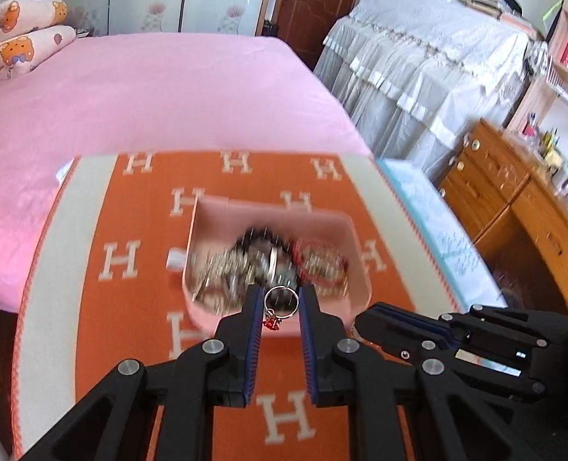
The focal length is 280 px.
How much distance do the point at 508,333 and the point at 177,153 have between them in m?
0.501

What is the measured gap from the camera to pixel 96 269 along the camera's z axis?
284 millimetres

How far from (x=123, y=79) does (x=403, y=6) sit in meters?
2.018

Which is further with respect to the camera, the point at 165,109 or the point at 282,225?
the point at 165,109

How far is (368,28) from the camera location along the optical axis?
1767 millimetres

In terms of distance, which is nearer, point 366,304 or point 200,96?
point 366,304

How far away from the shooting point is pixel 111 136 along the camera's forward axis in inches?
26.48

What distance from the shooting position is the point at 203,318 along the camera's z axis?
0.849 ft

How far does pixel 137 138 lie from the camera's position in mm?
687

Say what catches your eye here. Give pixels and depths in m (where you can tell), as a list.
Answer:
- pink bed (144, 81): 0.945 m
- pink tray (354, 246): 0.339 m
- wooden dresser (508, 203): 0.946 m
- blanket (125, 340): 0.244 m
- red charm (281, 300)

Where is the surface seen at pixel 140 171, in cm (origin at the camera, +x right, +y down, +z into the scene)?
(-23.0, -9.4, 40.5)

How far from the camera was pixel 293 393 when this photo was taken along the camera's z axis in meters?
0.253

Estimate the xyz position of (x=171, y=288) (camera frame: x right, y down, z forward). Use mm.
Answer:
(-127, 67, 298)

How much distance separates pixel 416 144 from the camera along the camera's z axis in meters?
1.396

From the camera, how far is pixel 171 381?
0.208 ft

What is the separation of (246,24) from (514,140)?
2743mm

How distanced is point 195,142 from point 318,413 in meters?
0.707

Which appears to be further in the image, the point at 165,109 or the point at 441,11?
the point at 441,11
